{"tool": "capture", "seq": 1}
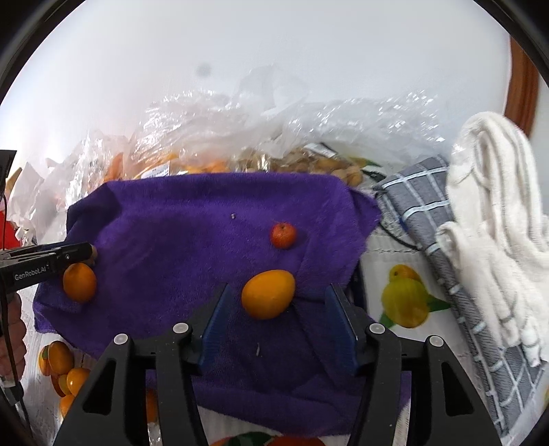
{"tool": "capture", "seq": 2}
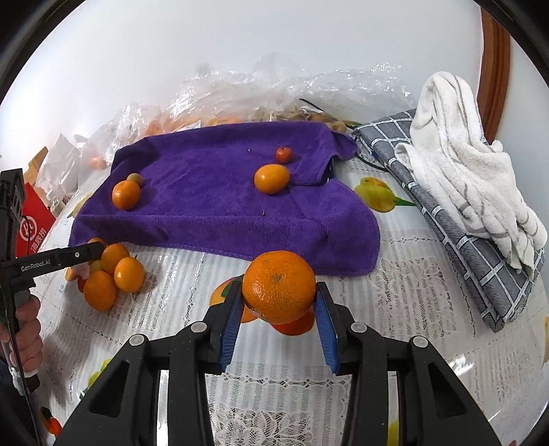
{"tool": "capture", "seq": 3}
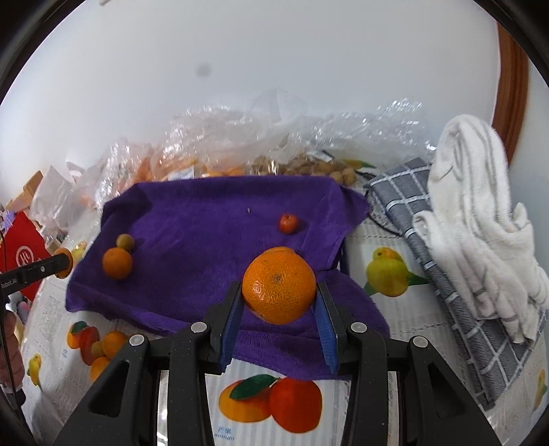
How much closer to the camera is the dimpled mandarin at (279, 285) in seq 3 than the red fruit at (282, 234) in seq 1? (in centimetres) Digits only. 7.9
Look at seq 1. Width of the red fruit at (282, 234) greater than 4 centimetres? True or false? False.
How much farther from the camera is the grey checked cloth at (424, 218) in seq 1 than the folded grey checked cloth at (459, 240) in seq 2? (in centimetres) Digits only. 2.7
